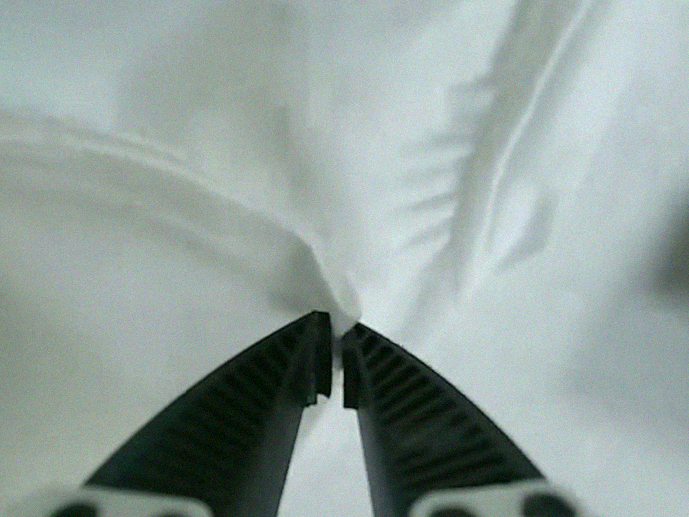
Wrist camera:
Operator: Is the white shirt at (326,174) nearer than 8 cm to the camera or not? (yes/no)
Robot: No.
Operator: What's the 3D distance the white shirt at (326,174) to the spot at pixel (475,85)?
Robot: 4.0 cm.
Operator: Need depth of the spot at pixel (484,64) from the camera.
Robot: 13.0 cm.
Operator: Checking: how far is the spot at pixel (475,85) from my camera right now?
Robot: 13.2 cm.
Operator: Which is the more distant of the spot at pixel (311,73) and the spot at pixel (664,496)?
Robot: The spot at pixel (664,496).
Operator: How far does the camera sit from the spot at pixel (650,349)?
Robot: 15.4 cm.
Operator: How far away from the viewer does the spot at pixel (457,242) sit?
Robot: 14.5 cm.
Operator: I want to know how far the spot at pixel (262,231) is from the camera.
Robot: 14.5 cm.
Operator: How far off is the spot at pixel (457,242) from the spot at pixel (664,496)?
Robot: 10.3 cm.
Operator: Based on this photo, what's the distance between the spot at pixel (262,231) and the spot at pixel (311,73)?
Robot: 4.0 cm.
